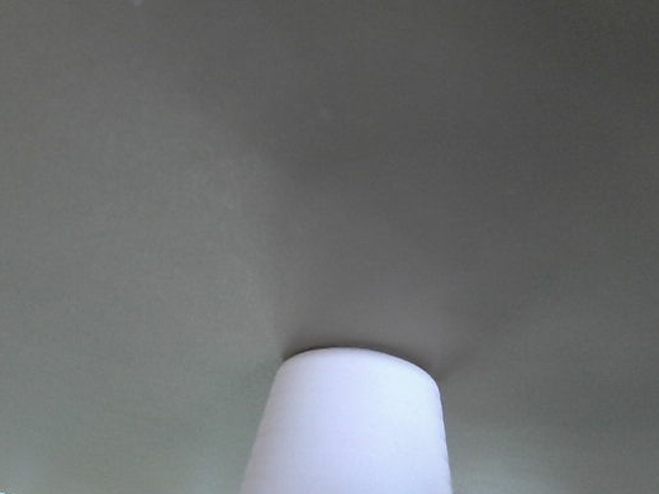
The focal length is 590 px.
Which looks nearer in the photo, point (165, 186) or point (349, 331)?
point (165, 186)

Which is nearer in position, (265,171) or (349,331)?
(265,171)

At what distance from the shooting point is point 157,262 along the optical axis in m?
0.160

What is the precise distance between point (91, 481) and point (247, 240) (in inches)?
17.91

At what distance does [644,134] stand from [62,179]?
11.8cm

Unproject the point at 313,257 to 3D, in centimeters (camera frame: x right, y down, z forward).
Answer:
(-0.4, 0.3, 14.8)

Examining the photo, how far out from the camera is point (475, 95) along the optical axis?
0.099 m

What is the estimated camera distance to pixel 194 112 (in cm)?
10.9

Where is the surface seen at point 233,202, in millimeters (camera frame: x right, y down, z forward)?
(-22, -10, 132)

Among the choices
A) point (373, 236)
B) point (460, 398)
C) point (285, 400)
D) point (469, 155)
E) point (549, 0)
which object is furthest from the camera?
point (460, 398)

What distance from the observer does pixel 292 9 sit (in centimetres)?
8.8

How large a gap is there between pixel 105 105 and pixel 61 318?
4.60 inches

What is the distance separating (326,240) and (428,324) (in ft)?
0.163

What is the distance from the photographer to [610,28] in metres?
0.086

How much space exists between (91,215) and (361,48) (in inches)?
3.31

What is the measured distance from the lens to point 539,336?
0.172m

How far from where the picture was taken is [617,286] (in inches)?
5.70

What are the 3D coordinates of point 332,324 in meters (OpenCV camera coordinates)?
(0.001, 0.024, 0.180)

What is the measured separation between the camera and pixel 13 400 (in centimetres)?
30.7

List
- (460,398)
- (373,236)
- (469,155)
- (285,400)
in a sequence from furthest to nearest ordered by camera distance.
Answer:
(460,398) > (285,400) > (373,236) > (469,155)

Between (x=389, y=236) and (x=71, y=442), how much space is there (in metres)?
0.330

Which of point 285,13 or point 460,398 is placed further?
point 460,398

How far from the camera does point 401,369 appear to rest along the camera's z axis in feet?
0.614
